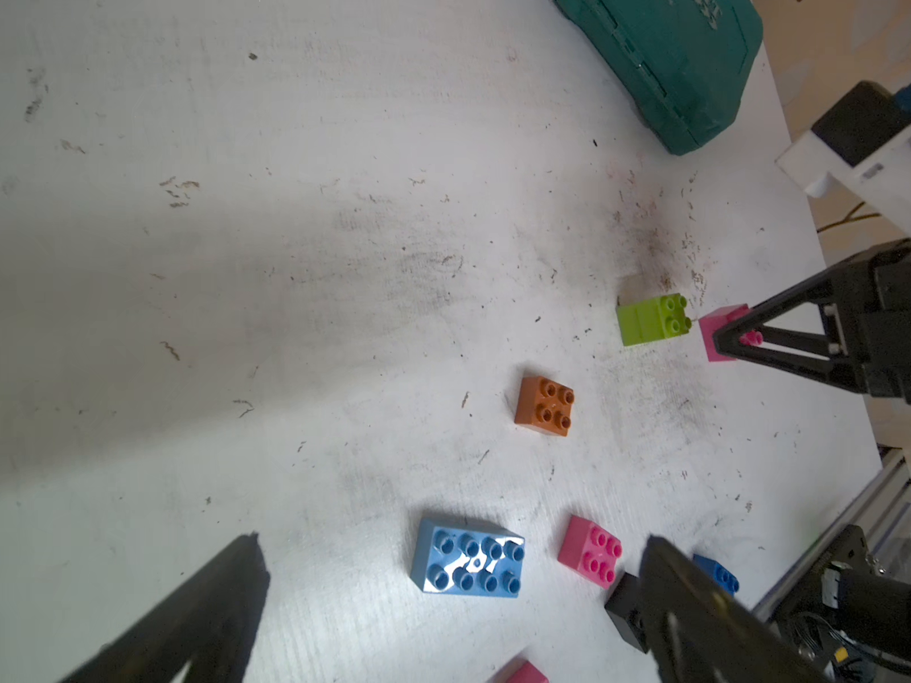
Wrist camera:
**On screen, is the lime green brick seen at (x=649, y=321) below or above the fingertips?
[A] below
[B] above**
B

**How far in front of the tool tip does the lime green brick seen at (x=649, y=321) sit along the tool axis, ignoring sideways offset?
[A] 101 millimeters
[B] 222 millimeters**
B

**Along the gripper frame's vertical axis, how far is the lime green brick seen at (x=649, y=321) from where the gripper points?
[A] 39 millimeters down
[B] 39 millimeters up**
A

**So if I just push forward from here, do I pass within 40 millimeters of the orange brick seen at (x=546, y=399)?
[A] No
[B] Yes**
A

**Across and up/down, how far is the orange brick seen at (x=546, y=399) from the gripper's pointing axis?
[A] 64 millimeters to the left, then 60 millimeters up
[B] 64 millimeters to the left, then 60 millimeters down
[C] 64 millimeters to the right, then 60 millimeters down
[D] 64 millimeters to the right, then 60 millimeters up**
C

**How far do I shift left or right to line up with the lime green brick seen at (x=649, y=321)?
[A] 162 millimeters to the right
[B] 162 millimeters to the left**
A

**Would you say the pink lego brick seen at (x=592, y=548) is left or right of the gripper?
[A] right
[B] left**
A

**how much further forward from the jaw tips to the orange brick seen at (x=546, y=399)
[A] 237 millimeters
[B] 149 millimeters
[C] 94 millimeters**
B

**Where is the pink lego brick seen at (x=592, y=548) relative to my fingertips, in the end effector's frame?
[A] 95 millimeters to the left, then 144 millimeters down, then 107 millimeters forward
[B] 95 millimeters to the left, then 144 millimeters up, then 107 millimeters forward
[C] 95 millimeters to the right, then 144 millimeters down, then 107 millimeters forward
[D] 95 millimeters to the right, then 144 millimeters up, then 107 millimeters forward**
C

